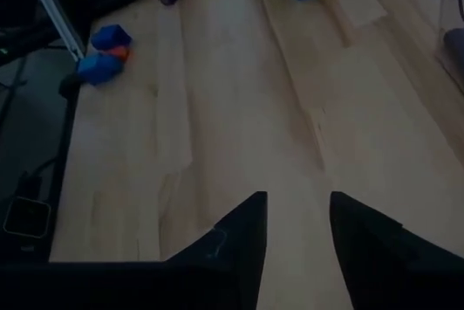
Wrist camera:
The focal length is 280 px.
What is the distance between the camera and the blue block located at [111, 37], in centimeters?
45.8 cm

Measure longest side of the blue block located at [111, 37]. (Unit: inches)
2.4 in

